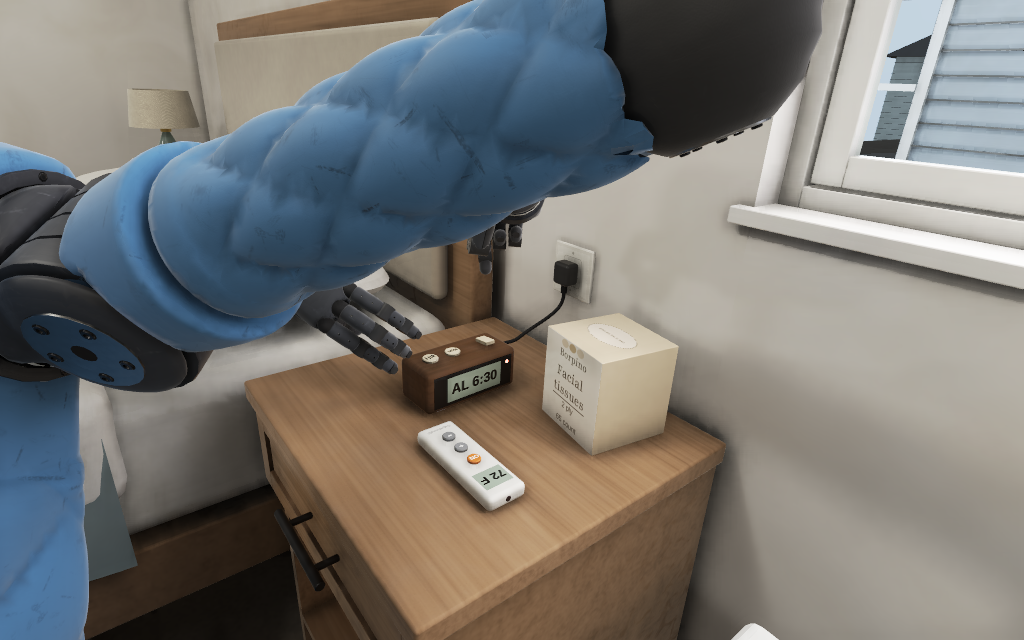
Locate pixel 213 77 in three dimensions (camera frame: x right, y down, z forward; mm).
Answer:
(-1268, -1030, 2364)

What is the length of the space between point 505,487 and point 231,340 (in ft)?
1.208

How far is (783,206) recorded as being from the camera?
64.0 centimetres

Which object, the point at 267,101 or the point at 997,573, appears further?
the point at 267,101

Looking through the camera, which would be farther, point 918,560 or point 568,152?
point 918,560

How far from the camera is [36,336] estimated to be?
290mm

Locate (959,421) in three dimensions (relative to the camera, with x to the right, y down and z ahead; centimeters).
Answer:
(41.5, 9.4, 51.6)

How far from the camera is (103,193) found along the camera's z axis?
25.7 cm

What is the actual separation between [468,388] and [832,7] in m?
0.596

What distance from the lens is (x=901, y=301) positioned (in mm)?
533

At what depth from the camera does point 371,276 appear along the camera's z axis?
39.04 inches

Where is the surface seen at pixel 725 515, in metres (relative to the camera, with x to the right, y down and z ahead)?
(0.287, 0.263, 0.748)

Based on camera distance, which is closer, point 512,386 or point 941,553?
point 941,553

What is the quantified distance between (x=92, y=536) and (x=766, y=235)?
93.6cm

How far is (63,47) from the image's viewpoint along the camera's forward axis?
7.334ft

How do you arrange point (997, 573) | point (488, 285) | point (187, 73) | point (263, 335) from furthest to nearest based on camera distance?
point (187, 73) > point (488, 285) > point (997, 573) > point (263, 335)

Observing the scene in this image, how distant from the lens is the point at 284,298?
0.270m

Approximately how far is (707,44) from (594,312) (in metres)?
0.696

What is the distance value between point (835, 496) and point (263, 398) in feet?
2.354

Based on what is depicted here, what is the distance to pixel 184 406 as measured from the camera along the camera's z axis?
79.3 cm

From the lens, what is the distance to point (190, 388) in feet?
2.628

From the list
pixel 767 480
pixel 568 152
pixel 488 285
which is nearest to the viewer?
pixel 568 152

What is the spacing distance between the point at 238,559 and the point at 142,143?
232.0 centimetres
